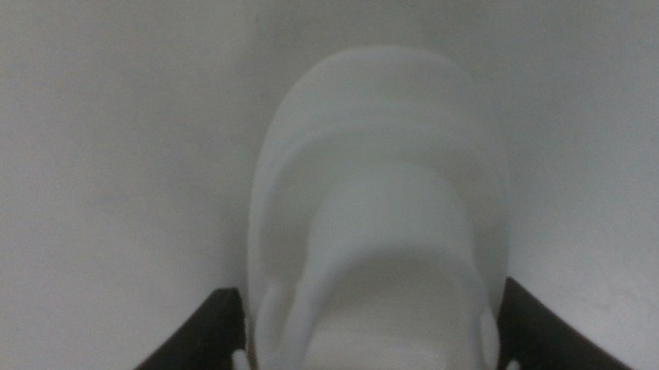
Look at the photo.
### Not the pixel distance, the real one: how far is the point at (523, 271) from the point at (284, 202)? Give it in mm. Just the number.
51

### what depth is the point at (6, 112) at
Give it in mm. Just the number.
104

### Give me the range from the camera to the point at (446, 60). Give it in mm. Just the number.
99

